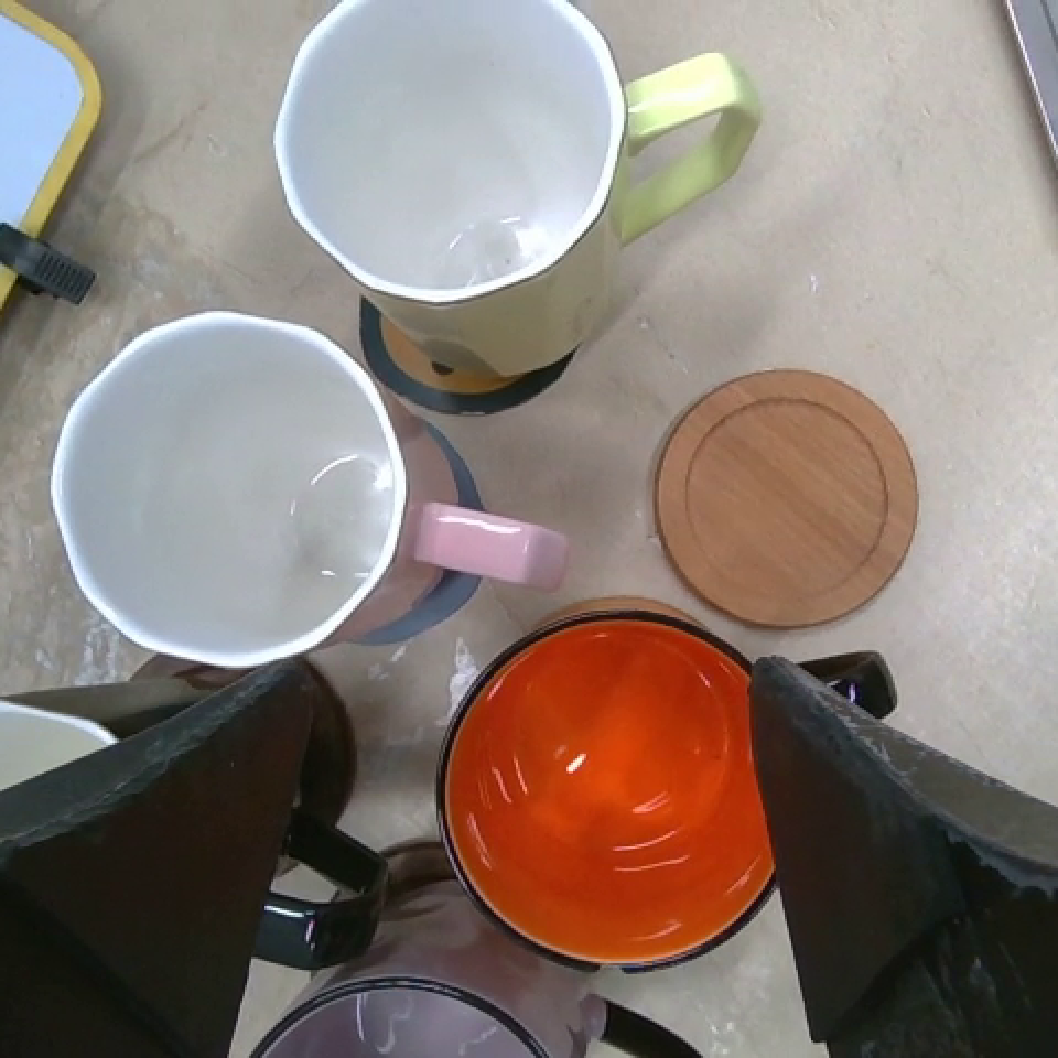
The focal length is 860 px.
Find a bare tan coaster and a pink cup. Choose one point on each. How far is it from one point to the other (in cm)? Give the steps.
Bare tan coaster: at (785, 499), depth: about 29.7 cm
Pink cup: at (225, 492), depth: about 25.6 cm
Gap in the image plane: about 17.7 cm
Depth gap = 29.7 - 25.6 = 4.1 cm
Straight-line distance = sqrt(gap in the image plane^2 + depth gap^2) = sqrt(17.7^2 + 4.1^2) = 18.2 cm
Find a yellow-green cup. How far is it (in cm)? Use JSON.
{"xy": [450, 170], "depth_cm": 26.4}
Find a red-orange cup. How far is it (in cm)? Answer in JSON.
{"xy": [609, 792], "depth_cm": 29.0}
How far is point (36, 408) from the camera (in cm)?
32.0
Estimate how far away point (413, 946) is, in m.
0.227
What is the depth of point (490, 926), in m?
0.252
